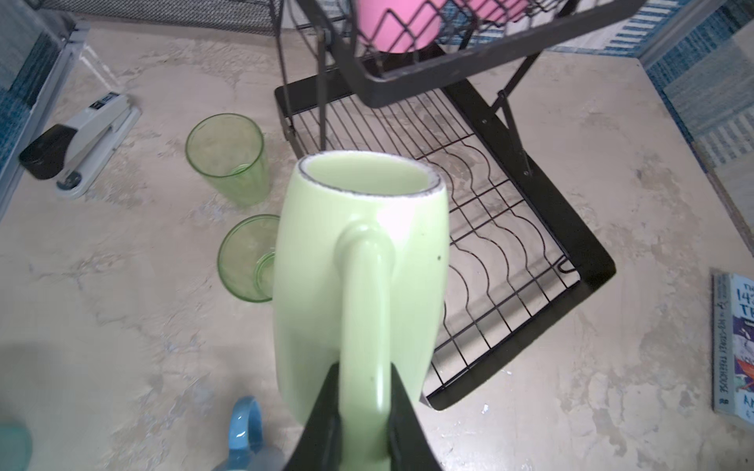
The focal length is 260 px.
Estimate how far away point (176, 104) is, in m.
0.420
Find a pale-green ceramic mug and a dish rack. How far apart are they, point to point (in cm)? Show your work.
Pale-green ceramic mug: pixel (362, 229), depth ≈ 7.6 cm
Dish rack: pixel (517, 278), depth ≈ 36.9 cm
Offset across the image ≈ 22.4 cm
Depth offset = 36.9 - 7.6 = 29.3 cm
Straight-line distance = √(offset across the image² + depth offset²) = √(22.4² + 29.3²) = 36.9 cm
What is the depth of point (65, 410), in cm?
26.7
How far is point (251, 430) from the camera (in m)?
0.251
